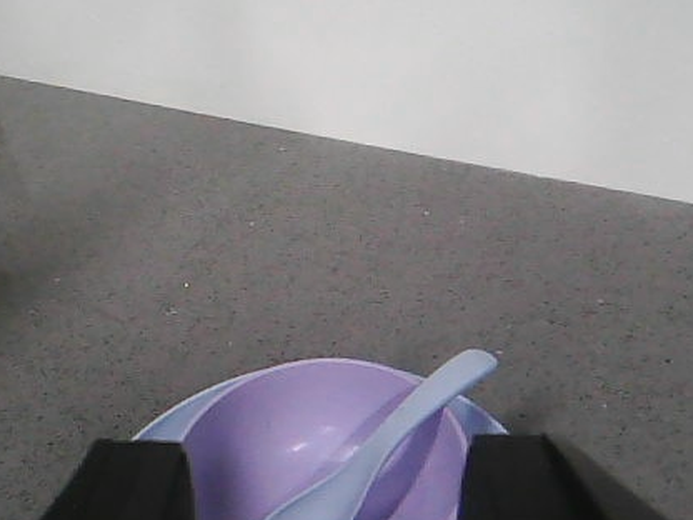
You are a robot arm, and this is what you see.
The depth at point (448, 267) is 579 mm.
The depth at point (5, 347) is 549 mm.
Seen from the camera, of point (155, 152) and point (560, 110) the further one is point (155, 152).
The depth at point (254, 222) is 655 mm.
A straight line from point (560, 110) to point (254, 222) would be 253 mm long.
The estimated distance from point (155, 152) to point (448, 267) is 341 mm.
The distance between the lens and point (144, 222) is 673 mm.
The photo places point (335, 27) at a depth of 712 mm.
